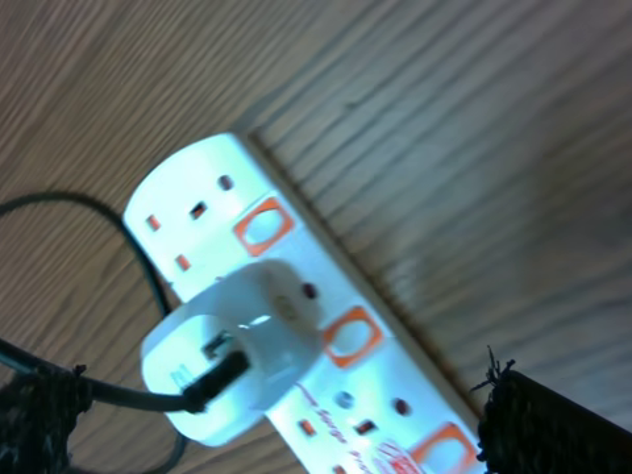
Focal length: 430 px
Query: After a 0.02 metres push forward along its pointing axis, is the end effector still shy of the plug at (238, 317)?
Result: Yes.
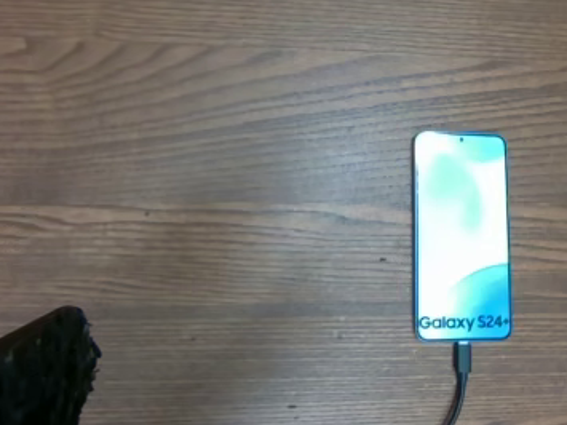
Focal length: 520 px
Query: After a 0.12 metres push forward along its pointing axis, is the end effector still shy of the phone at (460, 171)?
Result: Yes.
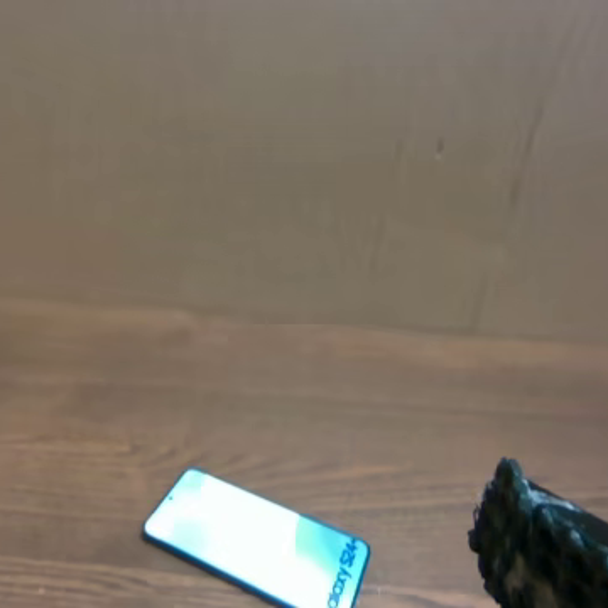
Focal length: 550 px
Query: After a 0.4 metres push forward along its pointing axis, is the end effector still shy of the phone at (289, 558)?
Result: No.
